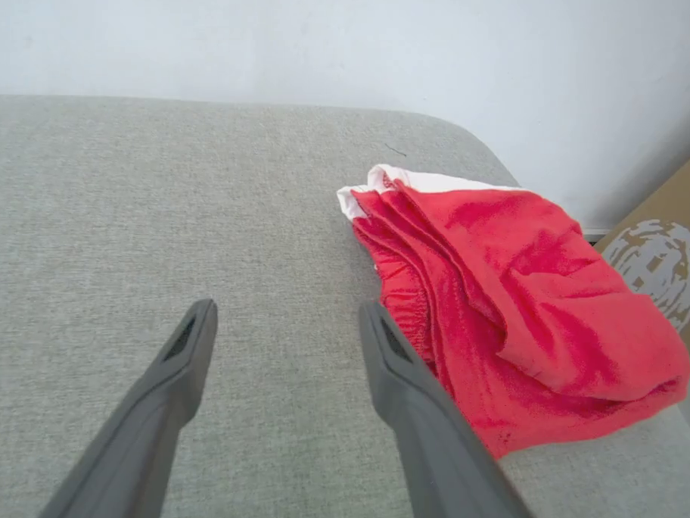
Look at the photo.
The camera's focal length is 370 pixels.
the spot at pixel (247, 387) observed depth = 155 millimetres
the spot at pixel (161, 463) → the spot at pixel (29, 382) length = 113 millimetres
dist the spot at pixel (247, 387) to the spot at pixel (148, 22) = 401 millimetres
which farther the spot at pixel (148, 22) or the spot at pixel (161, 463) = the spot at pixel (148, 22)
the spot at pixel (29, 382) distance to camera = 128 millimetres
